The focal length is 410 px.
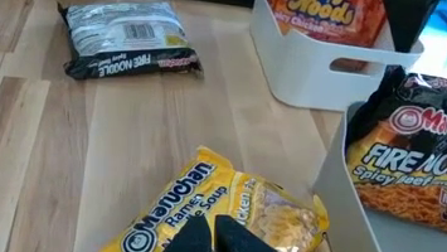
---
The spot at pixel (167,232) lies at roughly 26 centimetres from the camera.
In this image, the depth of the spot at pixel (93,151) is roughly 33 centimetres.
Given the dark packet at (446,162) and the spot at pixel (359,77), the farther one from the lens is the spot at pixel (359,77).
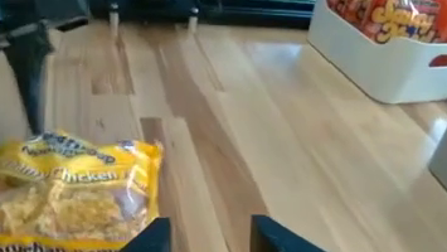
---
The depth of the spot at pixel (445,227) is 36 centimetres.
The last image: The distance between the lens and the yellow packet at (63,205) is 23 centimetres.
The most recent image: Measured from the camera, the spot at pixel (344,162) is 40 centimetres away.
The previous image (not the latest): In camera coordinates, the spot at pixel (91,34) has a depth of 41 centimetres.
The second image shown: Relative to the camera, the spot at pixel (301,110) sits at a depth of 46 centimetres.
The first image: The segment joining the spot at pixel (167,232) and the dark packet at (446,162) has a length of 21 centimetres.
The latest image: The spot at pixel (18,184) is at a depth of 24 centimetres.
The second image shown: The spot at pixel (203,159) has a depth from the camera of 36 centimetres.
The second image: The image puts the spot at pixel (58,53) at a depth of 46 centimetres.
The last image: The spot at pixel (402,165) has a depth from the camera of 42 centimetres.
